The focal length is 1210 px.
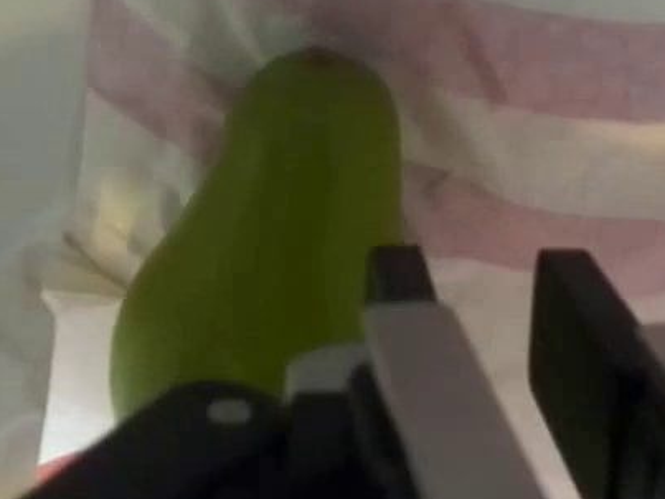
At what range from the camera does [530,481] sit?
0.339ft

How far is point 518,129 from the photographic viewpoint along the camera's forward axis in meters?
0.23

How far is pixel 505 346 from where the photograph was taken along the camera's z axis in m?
0.26

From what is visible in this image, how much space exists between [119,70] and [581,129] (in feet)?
0.29

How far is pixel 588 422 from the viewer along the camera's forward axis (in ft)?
0.51

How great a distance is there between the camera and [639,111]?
9.08 inches

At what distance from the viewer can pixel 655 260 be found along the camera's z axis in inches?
9.96

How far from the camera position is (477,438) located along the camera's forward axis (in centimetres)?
11.0

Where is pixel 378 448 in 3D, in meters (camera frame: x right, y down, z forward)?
(0.004, 0.018, 0.115)

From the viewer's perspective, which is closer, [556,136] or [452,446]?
[452,446]

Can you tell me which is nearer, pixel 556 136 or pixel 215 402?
pixel 215 402

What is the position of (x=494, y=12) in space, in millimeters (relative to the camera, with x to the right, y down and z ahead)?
(29, -43, 218)

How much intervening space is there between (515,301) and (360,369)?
0.432ft

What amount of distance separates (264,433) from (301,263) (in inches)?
2.26

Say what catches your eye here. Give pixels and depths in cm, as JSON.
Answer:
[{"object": "green pear", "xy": [278, 245], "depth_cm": 17.2}]

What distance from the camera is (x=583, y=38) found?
0.22 m

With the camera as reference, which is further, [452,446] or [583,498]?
[583,498]

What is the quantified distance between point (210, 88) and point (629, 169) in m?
0.08
